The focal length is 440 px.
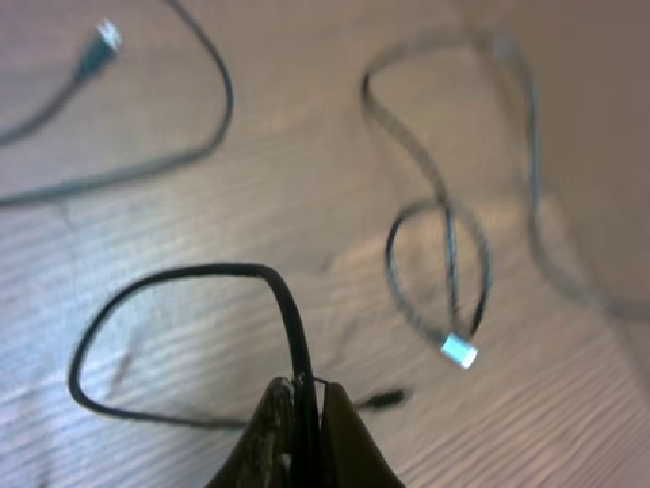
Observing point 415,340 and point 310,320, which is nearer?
point 310,320

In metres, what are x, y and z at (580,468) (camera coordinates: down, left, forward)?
(0.190, -0.216, 0.373)

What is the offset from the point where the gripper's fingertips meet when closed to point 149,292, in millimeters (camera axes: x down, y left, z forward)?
(-2, 116, 198)

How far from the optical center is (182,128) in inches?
12.85

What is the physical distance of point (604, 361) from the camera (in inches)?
16.06

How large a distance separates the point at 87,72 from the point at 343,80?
0.202 meters

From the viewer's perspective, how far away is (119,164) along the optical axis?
1.001ft

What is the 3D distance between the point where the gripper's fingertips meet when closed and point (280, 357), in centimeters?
22.3

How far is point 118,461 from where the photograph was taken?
265 millimetres

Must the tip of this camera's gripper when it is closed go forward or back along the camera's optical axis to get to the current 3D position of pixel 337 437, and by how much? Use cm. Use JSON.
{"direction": "back", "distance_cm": 2.8}

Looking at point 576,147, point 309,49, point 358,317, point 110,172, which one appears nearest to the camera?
point 110,172

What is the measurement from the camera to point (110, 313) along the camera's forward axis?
0.282m

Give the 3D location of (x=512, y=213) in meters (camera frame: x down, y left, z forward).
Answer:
(-0.028, -0.175, 0.412)

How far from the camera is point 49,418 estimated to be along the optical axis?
25.8cm

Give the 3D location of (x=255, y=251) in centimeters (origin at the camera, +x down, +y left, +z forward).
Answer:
(0.6, 5.1, 32.3)

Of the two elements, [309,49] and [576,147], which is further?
[576,147]

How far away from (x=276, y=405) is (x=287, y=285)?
0.814 feet

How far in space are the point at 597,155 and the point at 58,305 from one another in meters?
0.443

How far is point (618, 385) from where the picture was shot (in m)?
0.407

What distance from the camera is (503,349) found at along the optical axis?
0.374 metres

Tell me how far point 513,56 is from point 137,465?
0.464 meters

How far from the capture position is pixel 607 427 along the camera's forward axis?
0.392 metres

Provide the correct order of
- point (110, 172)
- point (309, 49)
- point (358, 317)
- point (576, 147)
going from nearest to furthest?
point (110, 172) → point (358, 317) → point (309, 49) → point (576, 147)

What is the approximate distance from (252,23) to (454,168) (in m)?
0.217

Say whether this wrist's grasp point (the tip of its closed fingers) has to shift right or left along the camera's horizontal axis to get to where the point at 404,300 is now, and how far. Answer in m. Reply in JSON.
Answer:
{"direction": "right", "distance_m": 0.065}

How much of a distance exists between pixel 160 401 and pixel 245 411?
0.183 ft

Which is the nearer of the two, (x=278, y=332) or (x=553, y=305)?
(x=278, y=332)
